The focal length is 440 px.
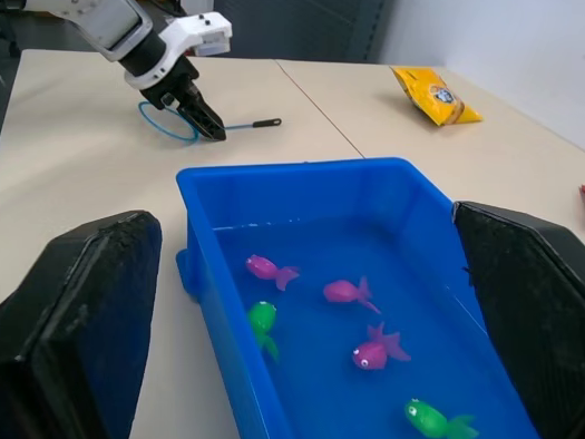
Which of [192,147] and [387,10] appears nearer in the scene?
[192,147]

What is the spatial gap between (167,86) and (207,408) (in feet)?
1.079

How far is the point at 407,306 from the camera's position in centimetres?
33.0

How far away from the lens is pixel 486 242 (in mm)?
86

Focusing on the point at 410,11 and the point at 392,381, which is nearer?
the point at 392,381

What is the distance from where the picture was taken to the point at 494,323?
0.278ft

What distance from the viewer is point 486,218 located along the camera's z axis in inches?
3.38

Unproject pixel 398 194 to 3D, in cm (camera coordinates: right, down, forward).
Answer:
(8.8, -2.1, 36.5)

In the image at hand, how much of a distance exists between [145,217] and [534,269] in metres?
0.073

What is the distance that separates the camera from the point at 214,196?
0.314 meters

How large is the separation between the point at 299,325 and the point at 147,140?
297 millimetres

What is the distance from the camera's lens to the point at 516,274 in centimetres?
7.6

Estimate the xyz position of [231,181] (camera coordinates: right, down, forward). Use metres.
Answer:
(-0.044, -0.028, 0.312)

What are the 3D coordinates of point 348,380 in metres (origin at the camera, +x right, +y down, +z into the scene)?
(0.034, 0.099, 0.270)

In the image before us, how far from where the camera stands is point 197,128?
1.611 feet

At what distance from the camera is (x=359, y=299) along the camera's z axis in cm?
32.9

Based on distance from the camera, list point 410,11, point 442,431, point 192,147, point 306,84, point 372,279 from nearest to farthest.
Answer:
1. point 442,431
2. point 372,279
3. point 192,147
4. point 306,84
5. point 410,11

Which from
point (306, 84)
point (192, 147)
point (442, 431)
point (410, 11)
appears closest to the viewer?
point (442, 431)

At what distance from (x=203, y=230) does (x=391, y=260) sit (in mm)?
179

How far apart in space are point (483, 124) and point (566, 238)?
73.0 centimetres

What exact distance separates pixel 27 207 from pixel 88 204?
0.050m

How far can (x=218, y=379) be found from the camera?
0.856 ft

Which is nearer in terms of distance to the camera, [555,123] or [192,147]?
[192,147]
